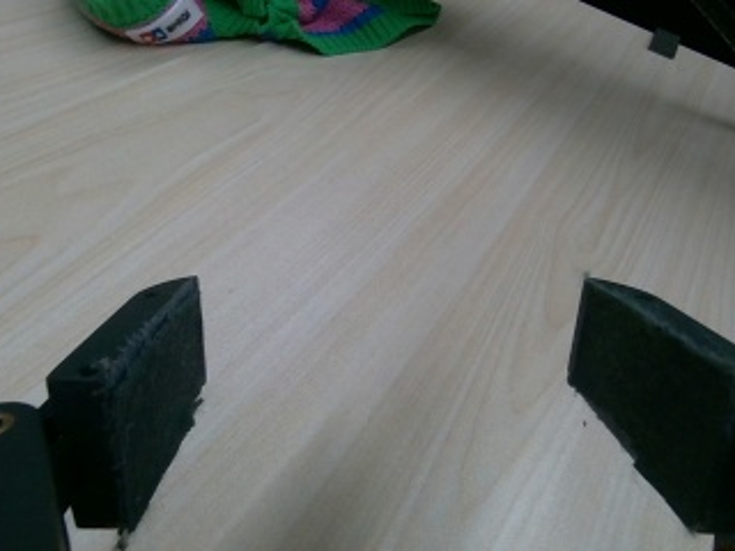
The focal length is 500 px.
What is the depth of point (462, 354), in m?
0.18
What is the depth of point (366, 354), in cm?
17.2
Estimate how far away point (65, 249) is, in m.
0.17
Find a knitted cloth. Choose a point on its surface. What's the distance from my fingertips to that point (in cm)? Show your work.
Where the fingertips would meet: pixel (387, 308), depth ~ 11.4 cm
Knitted cloth: pixel (331, 26), depth ~ 29.7 cm
Ahead = object depth - fingertip depth = 29.7 - 11.4 = 18.3 cm
Right of the fingertips ~ -1.7 cm
Down from the fingertips ~ -15.7 cm
Total distance = sqrt(ahead**2 + right**2 + down**2) = sqrt(18.3**2 + (-1.7)**2 + (-15.7)**2) = 24.2 cm
